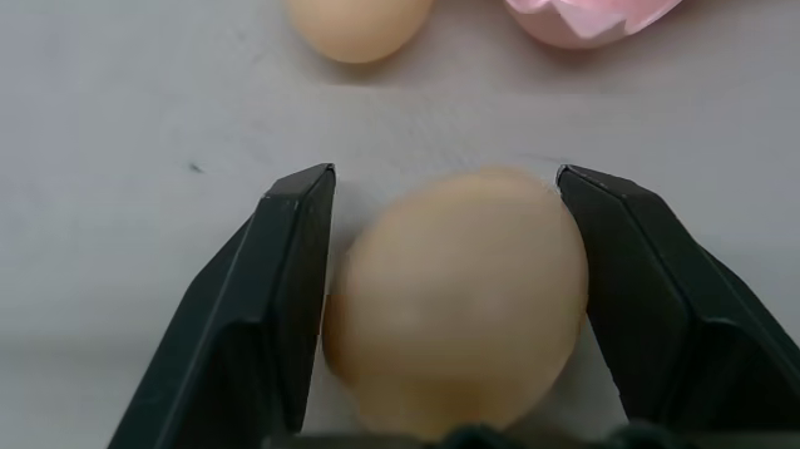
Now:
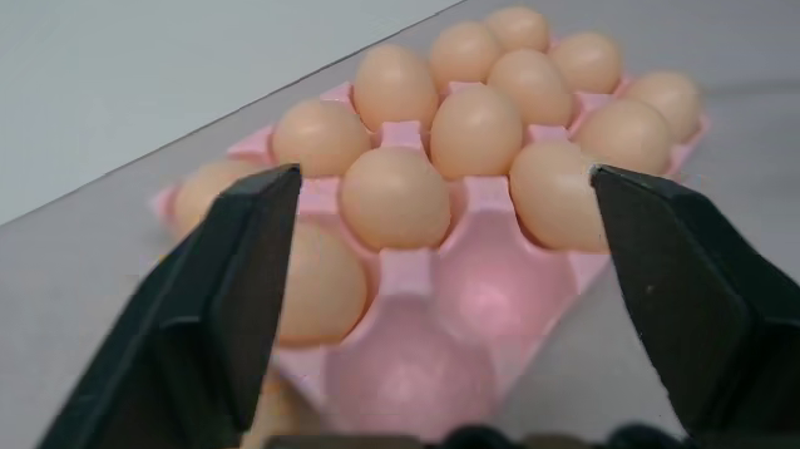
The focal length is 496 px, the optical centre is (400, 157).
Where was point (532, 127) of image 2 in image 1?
out of view
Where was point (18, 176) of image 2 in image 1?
out of view
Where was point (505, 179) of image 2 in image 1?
out of view
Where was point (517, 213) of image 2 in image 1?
out of view
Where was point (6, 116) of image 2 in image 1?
out of view
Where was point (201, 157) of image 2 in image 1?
out of view
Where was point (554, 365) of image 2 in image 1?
[747, 33]
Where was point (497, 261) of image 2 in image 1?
out of view
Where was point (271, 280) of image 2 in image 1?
on the gripper
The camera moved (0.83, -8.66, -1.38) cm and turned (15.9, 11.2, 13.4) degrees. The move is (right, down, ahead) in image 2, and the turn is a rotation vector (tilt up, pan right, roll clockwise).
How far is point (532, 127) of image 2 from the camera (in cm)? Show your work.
Match in image 1: out of view, so can't triangulate
Depth by eye: about 21.5 cm
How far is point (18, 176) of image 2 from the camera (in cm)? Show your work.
Match in image 1: out of view, so can't triangulate
Depth by eye: about 21.8 cm
